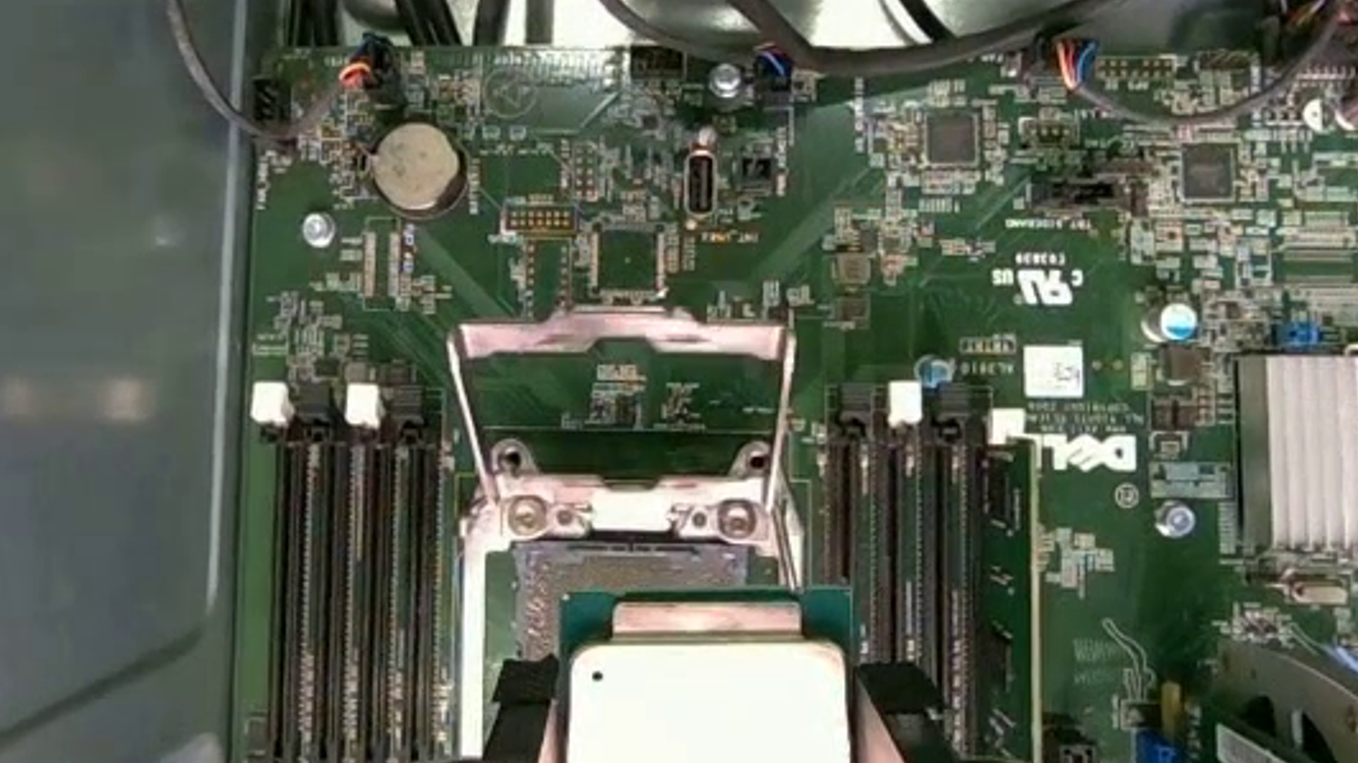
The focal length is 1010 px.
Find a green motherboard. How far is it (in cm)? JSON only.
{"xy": [1022, 289], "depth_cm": 22.8}
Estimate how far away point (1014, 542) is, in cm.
19.9
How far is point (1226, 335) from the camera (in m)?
0.225
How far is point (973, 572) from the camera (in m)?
0.218
